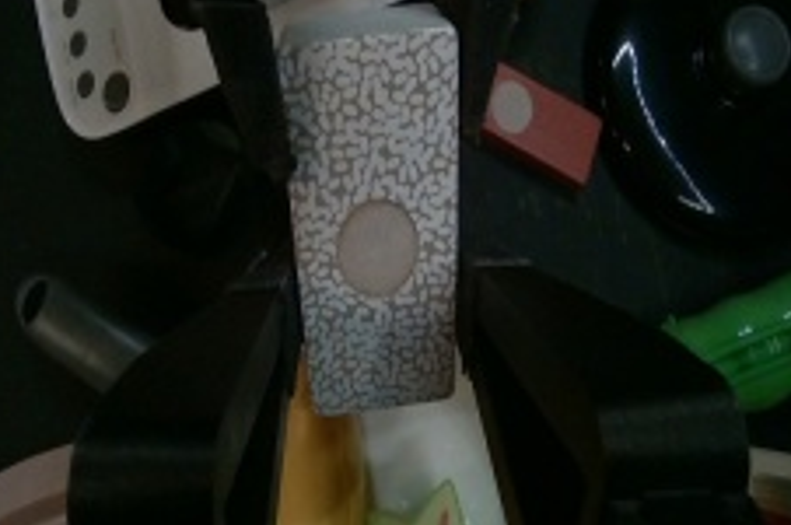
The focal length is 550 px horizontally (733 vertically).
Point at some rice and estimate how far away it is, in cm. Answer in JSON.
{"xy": [372, 236], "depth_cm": 12.3}
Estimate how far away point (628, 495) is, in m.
0.07
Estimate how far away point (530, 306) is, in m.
0.10
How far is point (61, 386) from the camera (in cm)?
22.5
